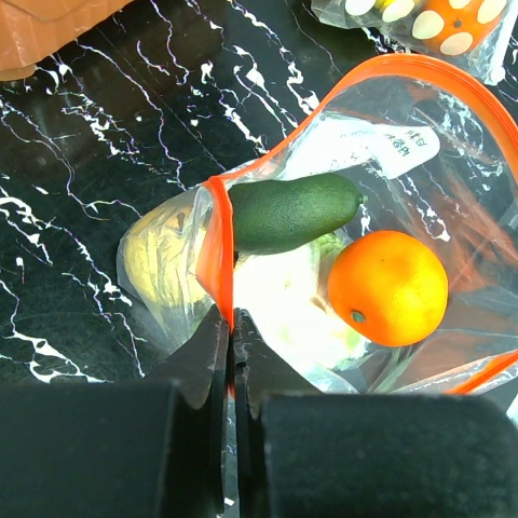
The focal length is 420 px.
(1) Moving the dark green avocado at x=296, y=212 toward the white cauliflower at x=288, y=302: up or down, as seen in the picture?
Solution: Down.
(2) Toward which side of the image, left or right, must the orange fruit at x=387, y=287 move to be horizontally centred?
Solution: Left.
(3) Does the orange fruit at x=387, y=287 come in wider than 4 cm? Reply YES or NO.
Solution: YES.
(4) Which way must the orange fruit at x=387, y=287 move to reach the dark green avocado at x=296, y=212, left or right?
Solution: Left.
(5) To reach the orange fruit at x=387, y=287, which way would the white cauliflower at x=288, y=302 need to slide across the image, right or left?
Solution: Right.
